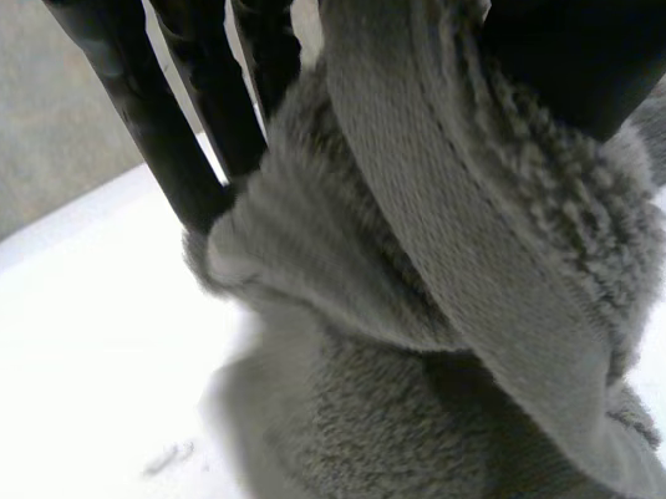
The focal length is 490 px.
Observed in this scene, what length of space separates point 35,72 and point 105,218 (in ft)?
0.776

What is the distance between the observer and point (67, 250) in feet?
1.751

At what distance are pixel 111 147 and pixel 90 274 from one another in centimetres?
31.6

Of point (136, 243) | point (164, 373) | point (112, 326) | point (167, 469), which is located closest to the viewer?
point (167, 469)

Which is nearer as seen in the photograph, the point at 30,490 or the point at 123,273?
the point at 30,490

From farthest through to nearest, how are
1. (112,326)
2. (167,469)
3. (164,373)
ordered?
(112,326) → (164,373) → (167,469)

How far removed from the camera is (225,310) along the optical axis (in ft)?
1.025

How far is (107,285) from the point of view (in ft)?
1.357

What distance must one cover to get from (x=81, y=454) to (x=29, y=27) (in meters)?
0.577

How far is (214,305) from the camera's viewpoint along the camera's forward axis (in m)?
0.323

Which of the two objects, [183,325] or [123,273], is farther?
[123,273]

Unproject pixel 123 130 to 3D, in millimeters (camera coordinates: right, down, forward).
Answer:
(-298, -171, 696)

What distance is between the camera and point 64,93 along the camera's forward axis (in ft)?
2.141

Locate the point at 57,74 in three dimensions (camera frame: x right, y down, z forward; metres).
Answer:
(-0.362, -0.231, 0.640)

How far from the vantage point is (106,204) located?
0.619 m

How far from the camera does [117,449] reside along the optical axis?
0.254 m

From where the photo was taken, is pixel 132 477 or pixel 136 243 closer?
pixel 132 477

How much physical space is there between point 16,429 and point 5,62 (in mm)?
517

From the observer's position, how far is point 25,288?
0.498 metres

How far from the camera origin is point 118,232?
20.16 inches

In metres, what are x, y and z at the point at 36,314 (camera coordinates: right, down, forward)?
(-0.258, 0.056, 0.430)

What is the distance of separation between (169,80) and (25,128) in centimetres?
20.0

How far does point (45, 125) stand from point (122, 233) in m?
0.278
